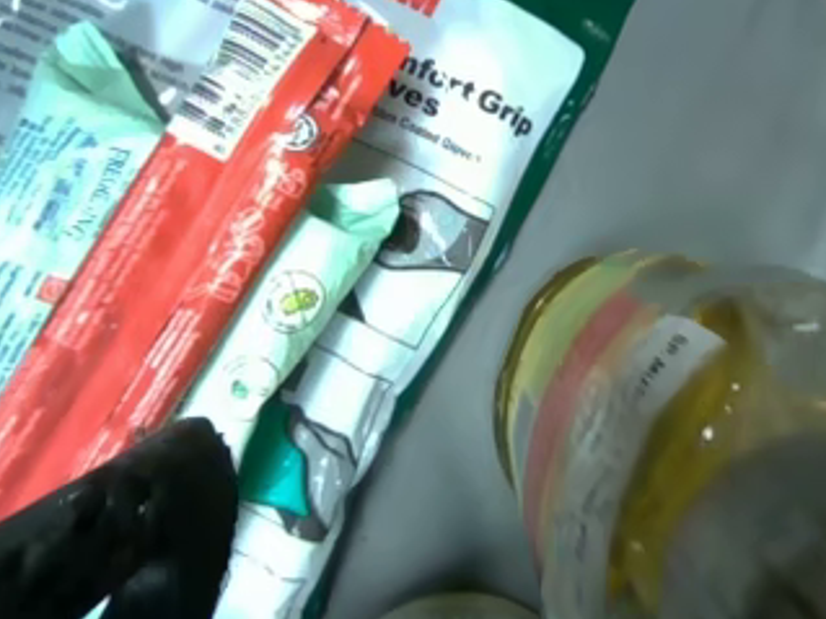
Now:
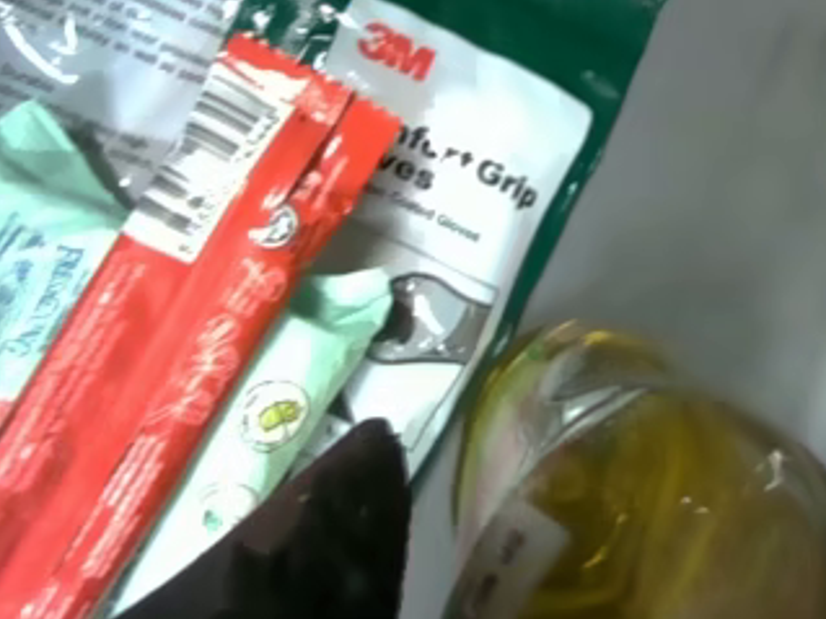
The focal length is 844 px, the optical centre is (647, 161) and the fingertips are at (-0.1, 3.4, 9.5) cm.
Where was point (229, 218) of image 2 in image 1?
[257, 124]
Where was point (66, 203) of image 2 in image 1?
[115, 111]
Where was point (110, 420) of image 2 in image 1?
[153, 294]
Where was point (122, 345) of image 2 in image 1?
[165, 230]
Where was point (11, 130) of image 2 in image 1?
[67, 47]
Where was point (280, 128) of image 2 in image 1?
[304, 47]
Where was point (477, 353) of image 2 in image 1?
[476, 264]
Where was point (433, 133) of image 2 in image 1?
[439, 65]
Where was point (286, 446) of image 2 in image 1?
[303, 331]
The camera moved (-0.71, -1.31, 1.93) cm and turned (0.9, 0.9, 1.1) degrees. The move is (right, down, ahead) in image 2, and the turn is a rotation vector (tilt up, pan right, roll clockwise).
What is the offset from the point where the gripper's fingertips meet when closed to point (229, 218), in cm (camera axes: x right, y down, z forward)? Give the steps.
Same point in image 1: (257, 124)
Lens distortion: small
With the camera's turn undone = (257, 124) rotated by (-0.9, -0.9, -1.1) degrees = (240, 145)
Disparity in y = 145 - 218 = -73 px
Pixels from centre = 145 - 161 = -16 px
Depth = (focal length * move down - pixels from centre * move ahead) / disparity = (844 * (-1.31) - (-16) * 1.93) / (-73) = (-1105.64 - (-30.88)) / (-73) = -1074.76 / (-73) = 14.7 cm
Right of the camera = (x - centre x) * depth / focal length = (229 - 647) * 14.7 / 844 = -7.3 cm
Down from the camera = (y - centre y) * depth / focal length = (218 - 161) * 14.7 / 844 = 1.0 cm
From the fingertips = (right, down, depth) - fingertips = (-7.3, 1.0, 14.7) - (-0.1, 3.4, 9.5) = (-7.2, -2.4, 5.2) cm
If I closed now, would that point be between the fingertips? no
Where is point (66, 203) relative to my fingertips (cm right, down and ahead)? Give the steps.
Same point in image 1: (115, 111)
Lens distortion: small
With the camera's turn undone = (115, 111) rotated by (-0.9, -0.9, -1.1) degrees = (96, 134)
Disparity in y = 134 - 203 = -69 px
Pixels from centre = 134 - 161 = -27 px
Depth = (focal length * move down - pixels from centre * move ahead) / disparity = (844 * (-1.31) - (-27) * 1.93) / (-69) = (-1105.64 - (-52.11)) / (-69) = -1053.53 / (-69) = 15.3 cm
Right of the camera: about -10.7 cm
Down from the camera: about 0.8 cm
From the fingertips = (right, down, depth) - fingertips = (-10.7, 0.8, 15.3) - (-0.1, 3.4, 9.5) = (-10.6, -2.6, 5.8) cm
If I closed now, would that point be between the fingertips? no
